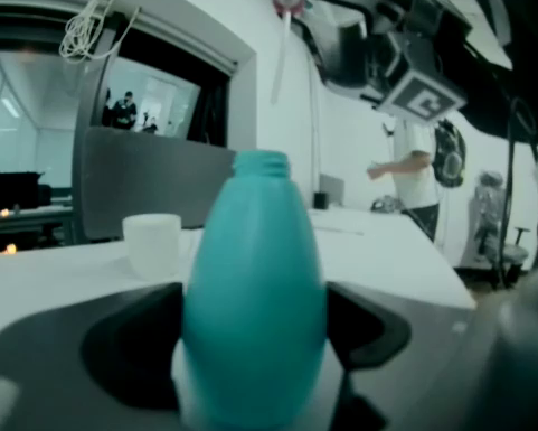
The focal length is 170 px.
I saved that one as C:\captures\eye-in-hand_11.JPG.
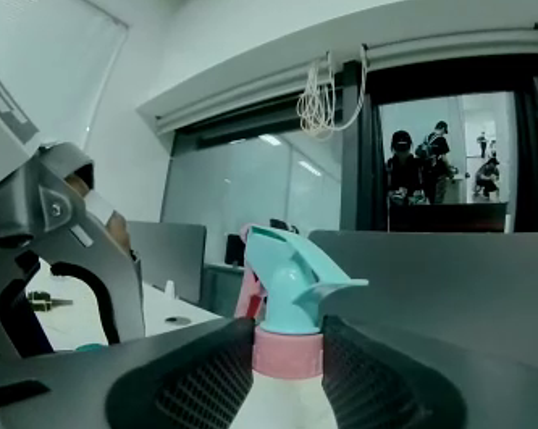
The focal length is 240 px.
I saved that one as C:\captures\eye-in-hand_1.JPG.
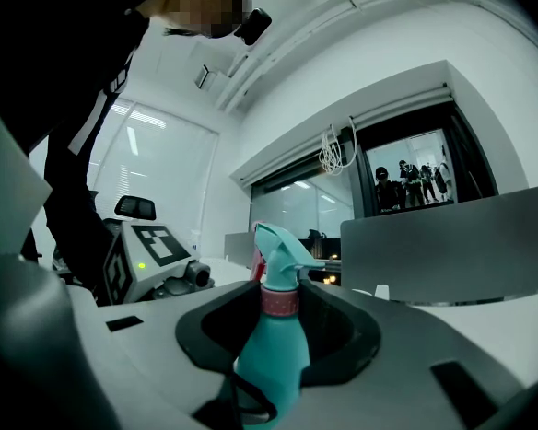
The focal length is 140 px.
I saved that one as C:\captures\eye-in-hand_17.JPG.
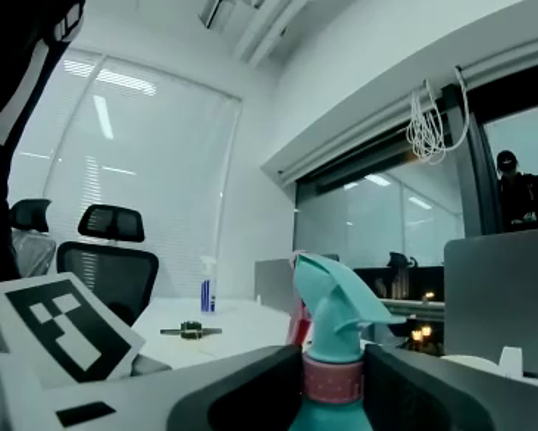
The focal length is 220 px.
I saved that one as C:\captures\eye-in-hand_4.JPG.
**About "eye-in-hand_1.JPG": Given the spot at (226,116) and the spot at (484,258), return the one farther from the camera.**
spot at (226,116)

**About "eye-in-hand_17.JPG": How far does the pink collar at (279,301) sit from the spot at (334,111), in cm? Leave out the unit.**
103.7

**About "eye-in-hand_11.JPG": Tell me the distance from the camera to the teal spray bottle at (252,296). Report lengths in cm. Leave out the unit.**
5.6

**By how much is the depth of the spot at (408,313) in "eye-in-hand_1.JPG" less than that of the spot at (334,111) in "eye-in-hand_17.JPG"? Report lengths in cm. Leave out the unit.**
36.3

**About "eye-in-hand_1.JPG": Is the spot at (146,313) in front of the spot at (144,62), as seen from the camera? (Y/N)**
Y

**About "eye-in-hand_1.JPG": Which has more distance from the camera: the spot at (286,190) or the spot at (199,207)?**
spot at (199,207)

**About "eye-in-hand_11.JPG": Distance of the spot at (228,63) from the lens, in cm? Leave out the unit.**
81.4

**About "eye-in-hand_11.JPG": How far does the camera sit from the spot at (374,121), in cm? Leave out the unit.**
162.8

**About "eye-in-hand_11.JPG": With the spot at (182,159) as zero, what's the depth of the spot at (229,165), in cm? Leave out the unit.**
12.9

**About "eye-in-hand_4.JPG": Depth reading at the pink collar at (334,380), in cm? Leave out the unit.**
8.3

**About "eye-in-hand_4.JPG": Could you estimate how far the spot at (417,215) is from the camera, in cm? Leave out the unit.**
98.1

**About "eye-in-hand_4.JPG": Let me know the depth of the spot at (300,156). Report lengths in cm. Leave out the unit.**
151.6

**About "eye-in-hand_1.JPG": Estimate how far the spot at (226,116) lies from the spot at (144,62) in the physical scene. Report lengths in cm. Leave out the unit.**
74.7

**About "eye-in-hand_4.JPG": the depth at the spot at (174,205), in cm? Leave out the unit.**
154.2

